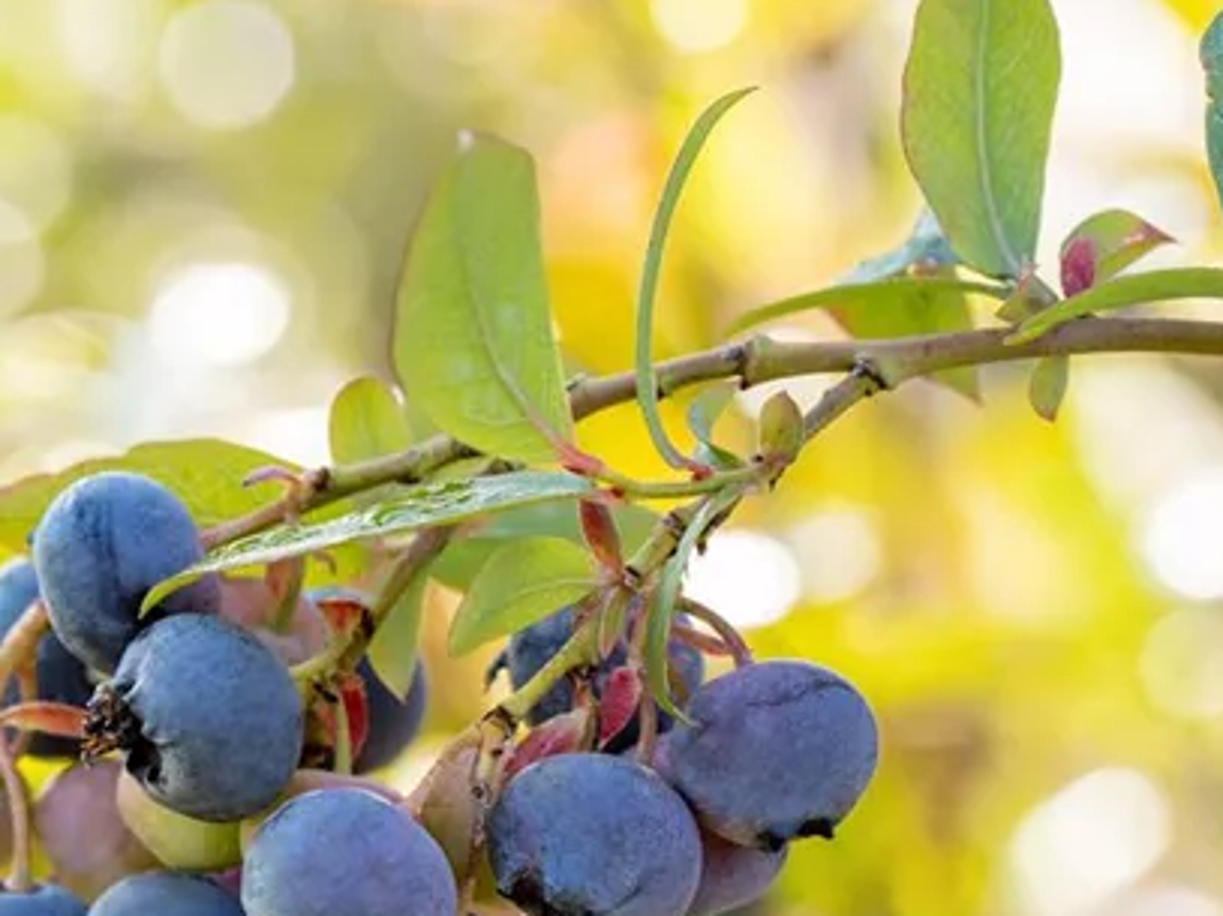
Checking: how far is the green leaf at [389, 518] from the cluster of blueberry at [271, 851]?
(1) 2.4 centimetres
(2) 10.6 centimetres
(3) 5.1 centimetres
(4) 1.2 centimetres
1
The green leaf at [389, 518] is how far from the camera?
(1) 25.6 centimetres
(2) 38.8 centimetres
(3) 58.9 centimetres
1
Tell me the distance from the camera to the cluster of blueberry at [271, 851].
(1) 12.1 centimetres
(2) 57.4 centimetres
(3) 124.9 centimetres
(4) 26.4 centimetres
4
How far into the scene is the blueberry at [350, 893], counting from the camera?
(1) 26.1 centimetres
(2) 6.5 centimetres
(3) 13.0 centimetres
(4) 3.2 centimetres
1
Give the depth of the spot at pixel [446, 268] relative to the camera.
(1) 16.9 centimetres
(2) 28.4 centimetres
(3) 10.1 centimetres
2
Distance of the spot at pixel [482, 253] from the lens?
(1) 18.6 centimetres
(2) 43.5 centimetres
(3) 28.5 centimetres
3
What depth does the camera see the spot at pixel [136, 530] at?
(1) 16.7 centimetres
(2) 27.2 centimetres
2
